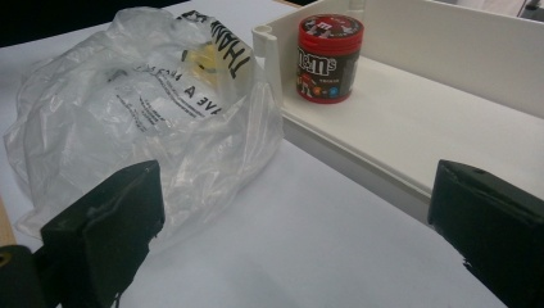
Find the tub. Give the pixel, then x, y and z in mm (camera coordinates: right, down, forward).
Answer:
[330,58], at (57, -91, 267)

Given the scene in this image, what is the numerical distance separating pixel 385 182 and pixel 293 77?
17.4 cm

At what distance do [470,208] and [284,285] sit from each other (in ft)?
0.437

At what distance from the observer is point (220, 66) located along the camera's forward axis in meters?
0.313

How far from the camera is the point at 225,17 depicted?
0.501 metres

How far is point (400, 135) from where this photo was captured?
0.894 ft

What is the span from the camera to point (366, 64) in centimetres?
36.9

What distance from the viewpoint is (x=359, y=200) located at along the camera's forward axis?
8.70 inches

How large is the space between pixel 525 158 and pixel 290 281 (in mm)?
237

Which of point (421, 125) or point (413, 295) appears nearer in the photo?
point (413, 295)

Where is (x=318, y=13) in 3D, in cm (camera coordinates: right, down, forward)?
(5.4, -15.9, 31.6)

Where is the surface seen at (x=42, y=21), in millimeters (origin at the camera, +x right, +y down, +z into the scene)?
(-407, -236, 494)

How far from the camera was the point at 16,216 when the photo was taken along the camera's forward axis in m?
0.215

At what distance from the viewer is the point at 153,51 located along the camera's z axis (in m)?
0.387

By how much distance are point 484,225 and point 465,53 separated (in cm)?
31.2

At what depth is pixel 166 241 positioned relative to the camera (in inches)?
6.84

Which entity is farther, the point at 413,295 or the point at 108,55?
the point at 108,55

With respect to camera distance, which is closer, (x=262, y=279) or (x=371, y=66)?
(x=262, y=279)
